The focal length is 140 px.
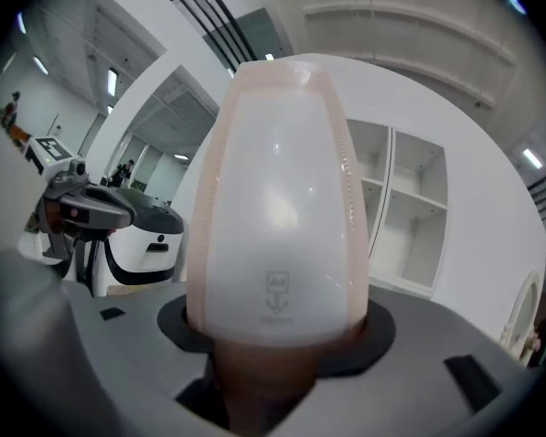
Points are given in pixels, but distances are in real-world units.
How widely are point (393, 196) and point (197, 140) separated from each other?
132.74 inches

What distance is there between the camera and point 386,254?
52.5 cm

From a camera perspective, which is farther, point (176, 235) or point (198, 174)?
point (198, 174)

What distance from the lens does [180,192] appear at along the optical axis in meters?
1.318

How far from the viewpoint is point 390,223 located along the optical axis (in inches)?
21.25

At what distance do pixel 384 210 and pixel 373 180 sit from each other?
0.393 ft

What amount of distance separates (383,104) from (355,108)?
9.41 inches

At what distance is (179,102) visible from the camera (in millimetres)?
1415

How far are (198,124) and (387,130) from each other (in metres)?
2.596

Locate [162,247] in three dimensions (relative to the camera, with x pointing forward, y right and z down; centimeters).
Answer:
(80.9, -76.3, 20.8)

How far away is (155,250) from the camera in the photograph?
0.758 metres

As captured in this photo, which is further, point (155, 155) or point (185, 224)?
point (155, 155)

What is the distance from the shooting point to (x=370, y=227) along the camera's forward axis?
445 millimetres

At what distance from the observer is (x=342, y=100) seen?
0.789 m

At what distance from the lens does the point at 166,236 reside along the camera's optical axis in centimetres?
82.3

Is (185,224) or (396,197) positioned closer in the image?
(396,197)

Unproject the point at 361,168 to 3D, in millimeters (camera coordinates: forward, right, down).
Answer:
(659, 492, -272)
